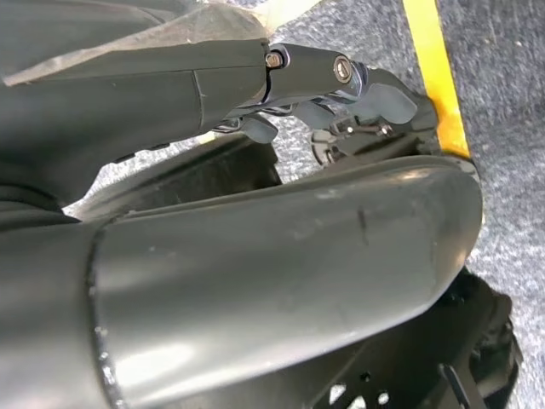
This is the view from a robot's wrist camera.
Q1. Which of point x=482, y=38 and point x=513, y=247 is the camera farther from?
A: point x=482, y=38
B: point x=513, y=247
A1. B: point x=513, y=247

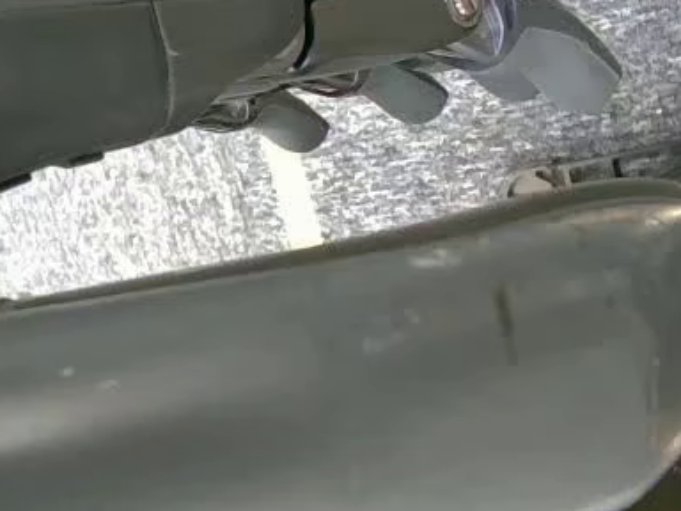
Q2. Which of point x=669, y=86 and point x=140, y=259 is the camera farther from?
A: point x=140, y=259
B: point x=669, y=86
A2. A: point x=140, y=259

